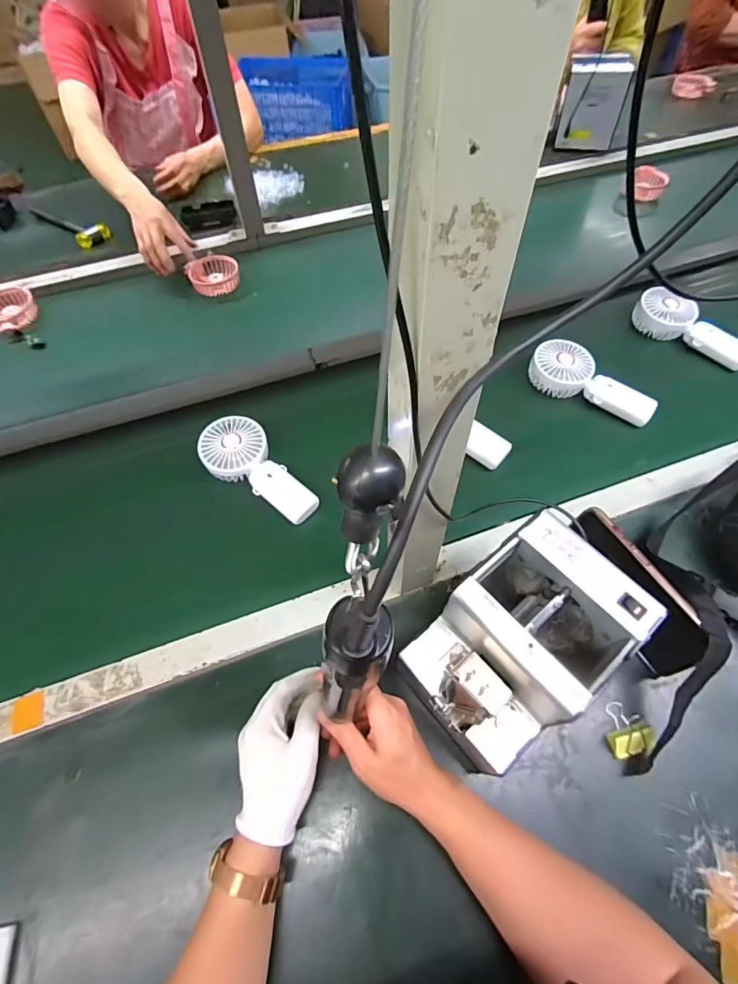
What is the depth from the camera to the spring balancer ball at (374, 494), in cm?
14.5
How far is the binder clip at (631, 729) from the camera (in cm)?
43.6
